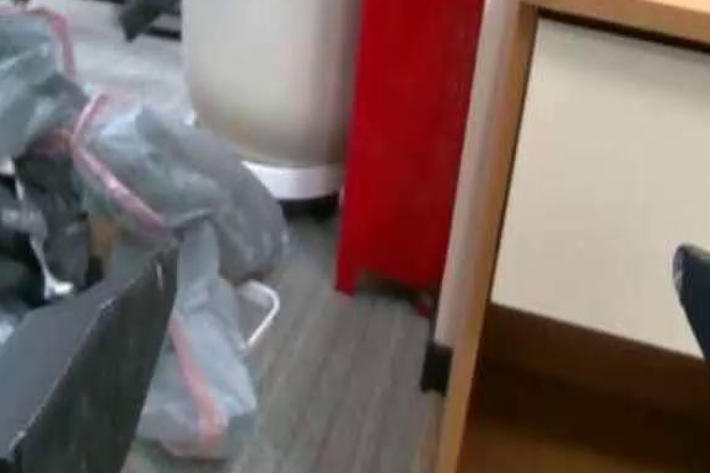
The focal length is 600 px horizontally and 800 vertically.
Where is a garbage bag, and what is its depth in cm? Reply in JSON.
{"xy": [154, 171], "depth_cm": 72.8}
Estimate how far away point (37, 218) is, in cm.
72.4
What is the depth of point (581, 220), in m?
0.382
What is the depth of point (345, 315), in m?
0.907
